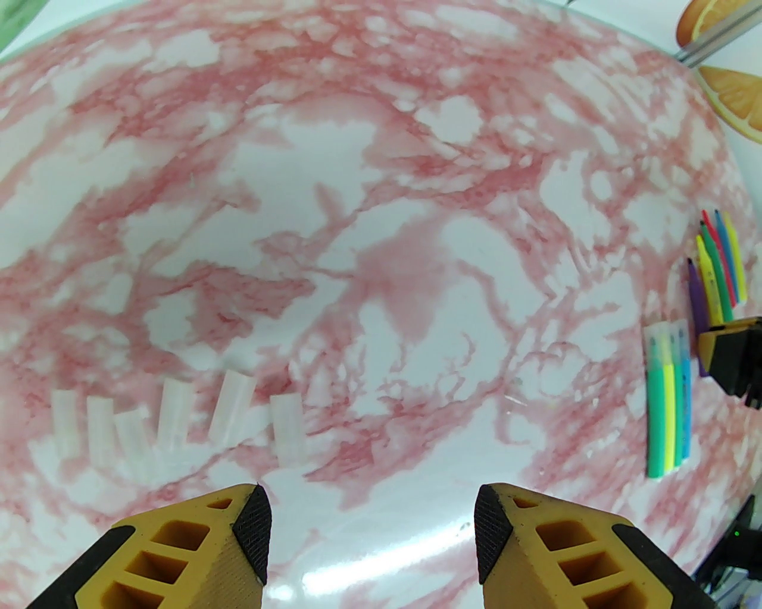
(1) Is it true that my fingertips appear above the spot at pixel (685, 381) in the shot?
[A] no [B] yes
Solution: A
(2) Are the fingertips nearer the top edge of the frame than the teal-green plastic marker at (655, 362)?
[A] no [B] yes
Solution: A
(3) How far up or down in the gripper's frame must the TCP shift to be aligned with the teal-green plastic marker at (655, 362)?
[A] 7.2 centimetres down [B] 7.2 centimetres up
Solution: A
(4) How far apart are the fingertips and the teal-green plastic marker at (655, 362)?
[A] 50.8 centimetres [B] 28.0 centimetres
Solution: B
